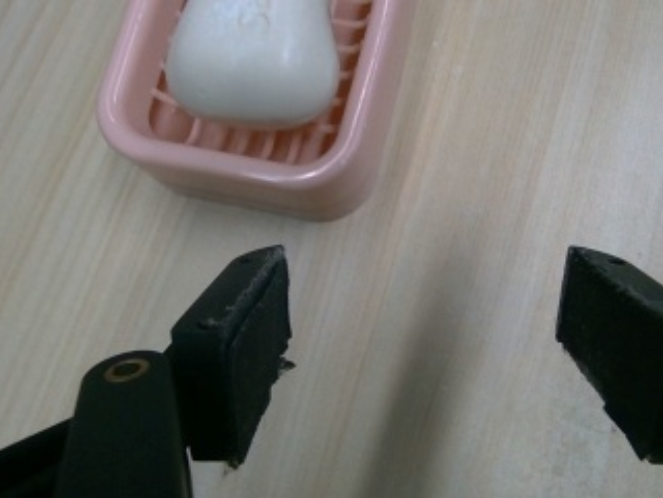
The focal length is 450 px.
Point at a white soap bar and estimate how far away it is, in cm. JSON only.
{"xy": [251, 61], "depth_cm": 12.1}
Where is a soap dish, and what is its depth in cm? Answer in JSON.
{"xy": [299, 171], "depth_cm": 12.9}
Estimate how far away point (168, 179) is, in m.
0.148
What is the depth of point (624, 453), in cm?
14.1
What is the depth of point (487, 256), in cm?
15.4
